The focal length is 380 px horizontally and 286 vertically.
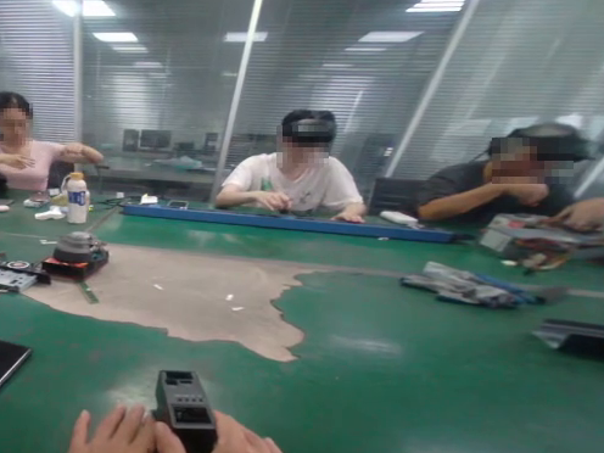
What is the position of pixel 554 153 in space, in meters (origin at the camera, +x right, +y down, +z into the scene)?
(0.938, -0.358, 2.318)

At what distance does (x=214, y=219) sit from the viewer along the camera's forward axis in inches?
60.04

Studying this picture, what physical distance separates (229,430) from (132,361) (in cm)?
22.9

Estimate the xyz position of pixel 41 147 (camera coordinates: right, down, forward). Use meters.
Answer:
(-1.240, -0.590, 1.727)

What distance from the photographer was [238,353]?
57.3 cm

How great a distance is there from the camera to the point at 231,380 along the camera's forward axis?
0.491 m

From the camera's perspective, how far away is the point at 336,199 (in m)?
2.114

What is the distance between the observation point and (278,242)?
1.783m

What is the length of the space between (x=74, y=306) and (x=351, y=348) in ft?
1.567

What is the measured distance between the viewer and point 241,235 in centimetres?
177.9

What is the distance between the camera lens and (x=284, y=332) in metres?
0.693

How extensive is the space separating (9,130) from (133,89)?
6697 millimetres

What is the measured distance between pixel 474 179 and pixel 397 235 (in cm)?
83.3

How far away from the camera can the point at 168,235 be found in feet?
4.749

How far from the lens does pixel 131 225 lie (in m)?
1.331

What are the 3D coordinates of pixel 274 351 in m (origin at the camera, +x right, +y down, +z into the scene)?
(-0.028, 0.255, 0.611)

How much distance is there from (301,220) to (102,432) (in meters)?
1.357
